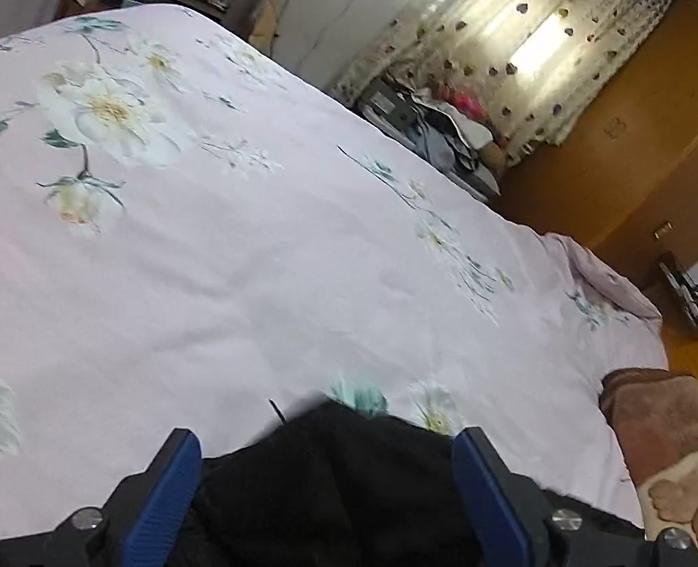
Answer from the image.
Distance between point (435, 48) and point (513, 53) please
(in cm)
About 36.0 centimetres.
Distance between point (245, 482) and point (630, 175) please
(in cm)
About 160.0 centimetres.
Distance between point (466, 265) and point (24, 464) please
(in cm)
About 75.0 centimetres.
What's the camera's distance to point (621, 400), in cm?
79.4 centimetres, roughly.
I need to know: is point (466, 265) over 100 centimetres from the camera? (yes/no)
no
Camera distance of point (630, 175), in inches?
49.5 inches.
